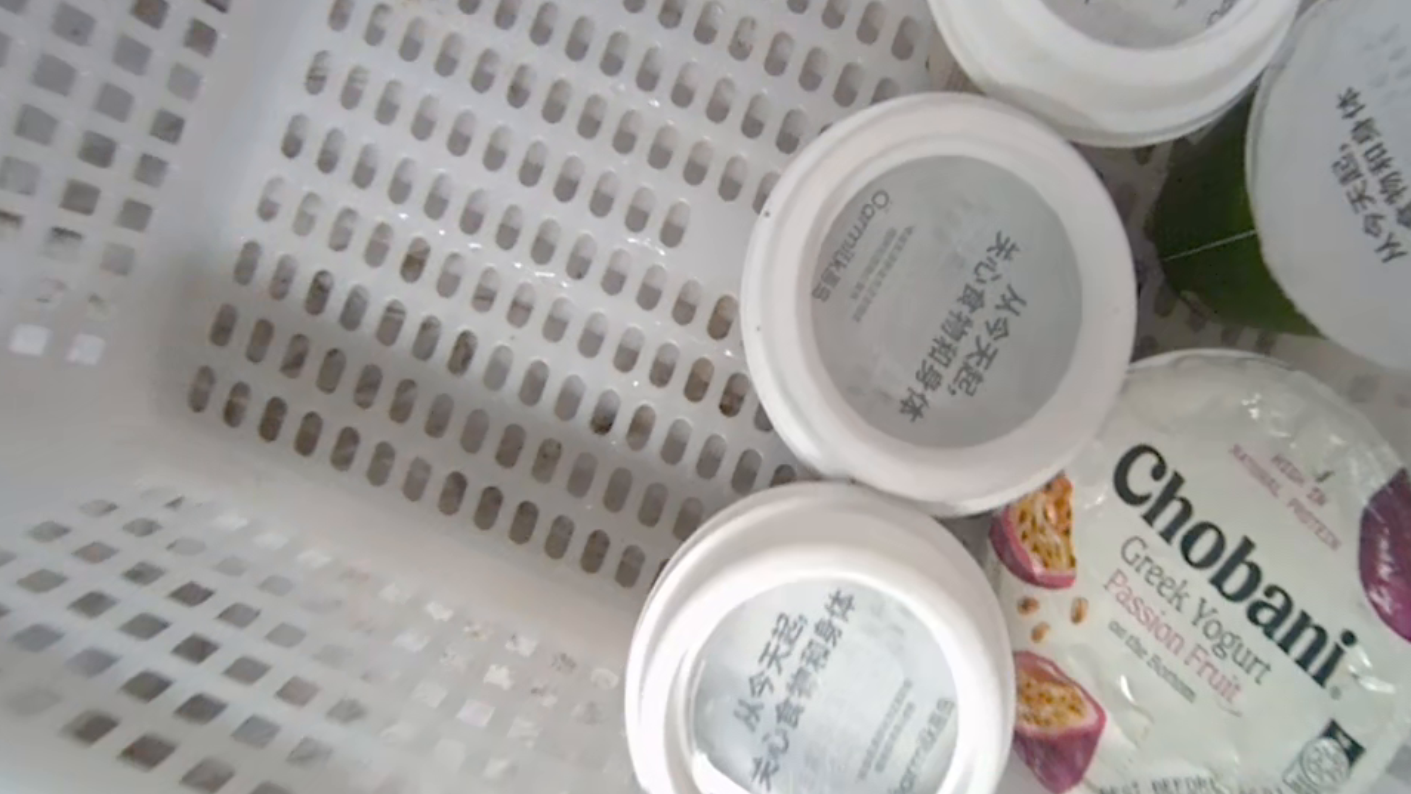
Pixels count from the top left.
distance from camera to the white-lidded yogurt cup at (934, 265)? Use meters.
The depth is 0.182 m.
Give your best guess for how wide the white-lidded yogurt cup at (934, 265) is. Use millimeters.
About 69 mm across.
